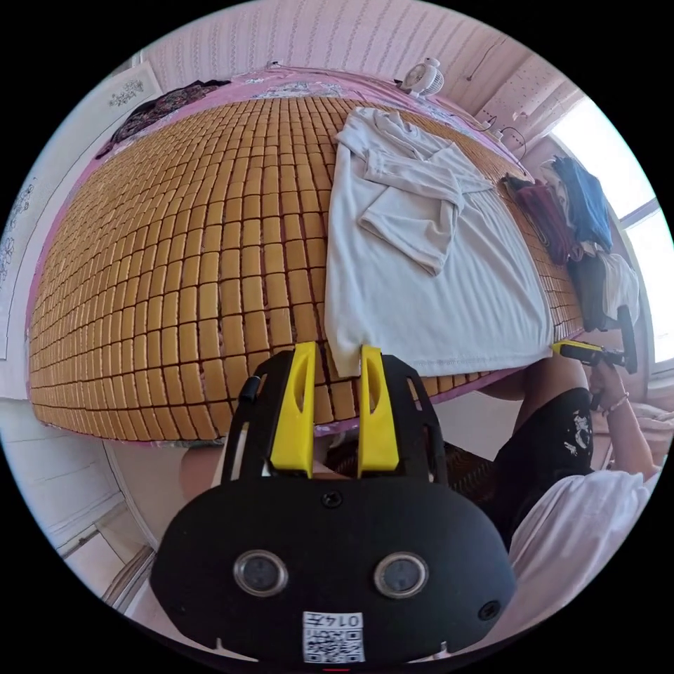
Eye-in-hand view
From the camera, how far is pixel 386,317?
189 mm
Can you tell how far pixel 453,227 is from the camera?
219 mm
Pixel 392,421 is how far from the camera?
74 mm
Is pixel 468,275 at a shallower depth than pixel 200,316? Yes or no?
No
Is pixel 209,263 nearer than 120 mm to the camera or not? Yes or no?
No
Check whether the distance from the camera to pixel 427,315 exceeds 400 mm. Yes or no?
No
